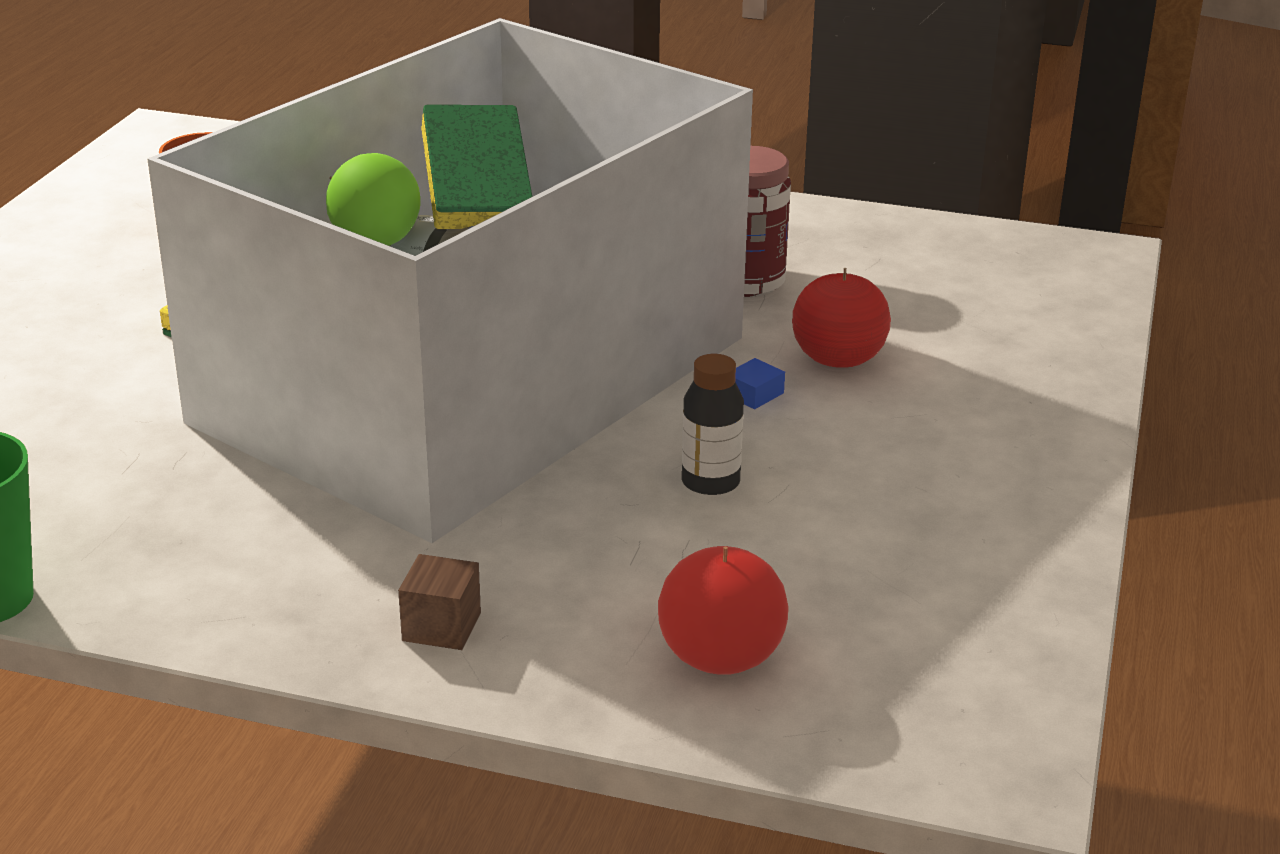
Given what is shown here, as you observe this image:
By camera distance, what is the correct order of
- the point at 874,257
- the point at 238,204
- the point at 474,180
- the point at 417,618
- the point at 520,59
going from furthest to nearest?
1. the point at 874,257
2. the point at 520,59
3. the point at 474,180
4. the point at 238,204
5. the point at 417,618

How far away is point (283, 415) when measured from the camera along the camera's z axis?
4.456 ft

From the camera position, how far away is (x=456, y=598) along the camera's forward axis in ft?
3.901

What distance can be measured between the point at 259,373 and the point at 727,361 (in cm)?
33.8

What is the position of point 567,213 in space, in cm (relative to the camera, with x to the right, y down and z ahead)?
(-5.1, -14.9, 131.2)

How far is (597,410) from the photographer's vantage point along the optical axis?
1.427 metres

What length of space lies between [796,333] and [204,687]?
0.570m

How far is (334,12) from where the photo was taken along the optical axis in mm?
4514

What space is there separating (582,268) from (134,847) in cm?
110.4

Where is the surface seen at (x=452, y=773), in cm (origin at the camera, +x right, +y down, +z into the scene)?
(-22.3, 41.2, 222.8)

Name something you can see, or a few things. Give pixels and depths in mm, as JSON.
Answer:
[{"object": "block", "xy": [439, 601], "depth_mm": 1193}]

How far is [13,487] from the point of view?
3.890ft

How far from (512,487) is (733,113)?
1.110ft

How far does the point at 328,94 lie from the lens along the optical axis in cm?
144.7

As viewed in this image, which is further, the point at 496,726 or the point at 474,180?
the point at 474,180

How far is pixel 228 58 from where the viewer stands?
4.243 m

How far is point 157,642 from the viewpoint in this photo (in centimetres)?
121.4

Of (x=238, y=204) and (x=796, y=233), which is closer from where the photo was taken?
(x=238, y=204)
